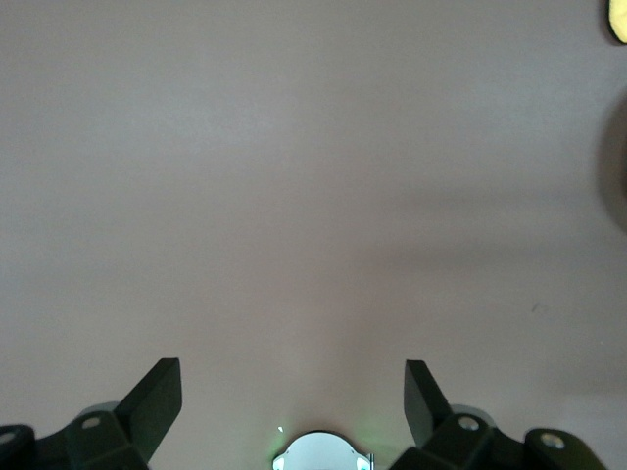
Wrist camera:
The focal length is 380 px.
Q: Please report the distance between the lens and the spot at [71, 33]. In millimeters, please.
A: Approximately 588 millimeters.
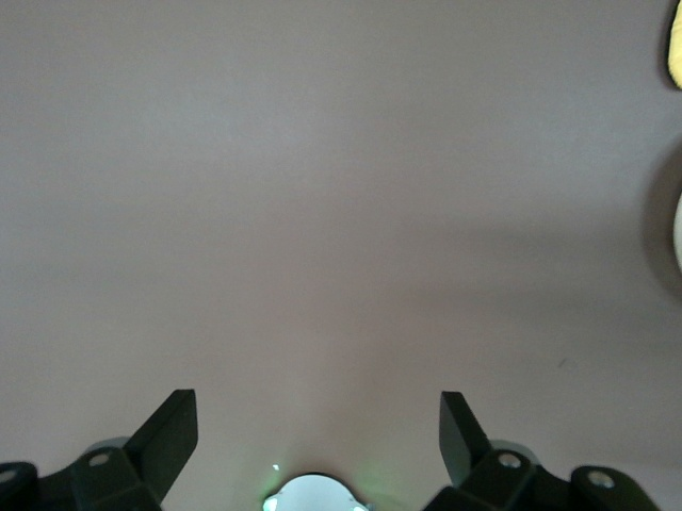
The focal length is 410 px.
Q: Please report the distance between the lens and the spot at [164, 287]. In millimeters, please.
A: Approximately 681 millimeters.
